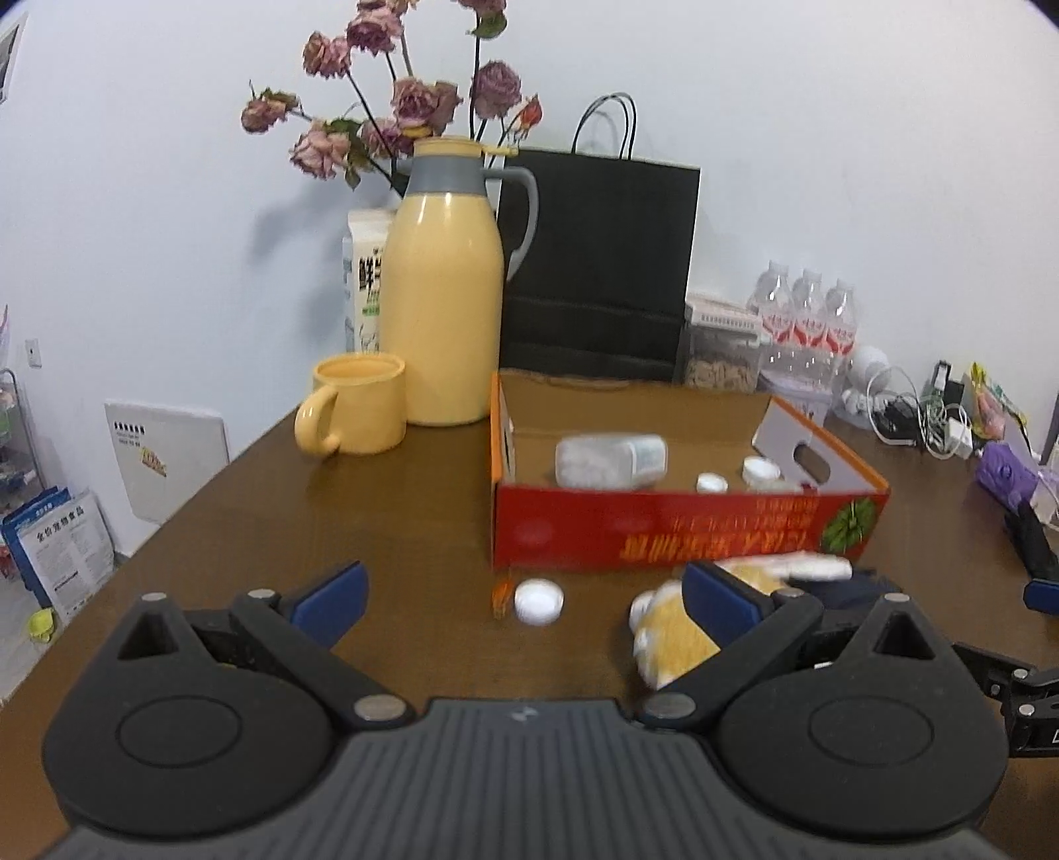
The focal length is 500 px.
Considering true physical size, which is larger: the yellow mug at pixel x=355, y=410 or the lid at pixel x=538, y=599?
yellow mug
Horizontally, relative to the lid at pixel x=538, y=599, is the yellow mug at pixel x=355, y=410 left or right in the picture?
left
Using the lid at pixel x=538, y=599 as the baseline, is the yellow mug at pixel x=355, y=410 farther from the camera or closer to it?
farther
To place the lid at pixel x=538, y=599 at the yellow mug at pixel x=355, y=410, would a person move it down or up in the picture?
up
